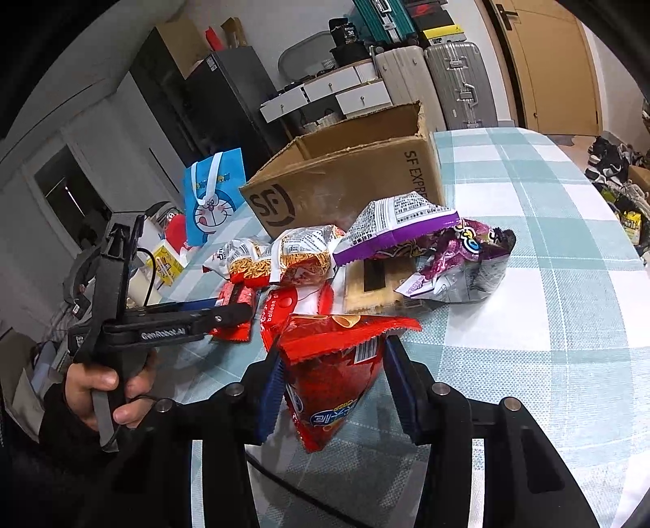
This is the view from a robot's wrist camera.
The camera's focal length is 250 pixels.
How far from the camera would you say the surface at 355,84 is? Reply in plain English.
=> Its depth is about 1242 mm.
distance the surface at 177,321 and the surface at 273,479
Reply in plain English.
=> 132 mm
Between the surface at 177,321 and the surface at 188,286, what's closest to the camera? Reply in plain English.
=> It's the surface at 177,321.
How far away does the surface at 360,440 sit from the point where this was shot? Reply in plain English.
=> I'd estimate 129 mm.
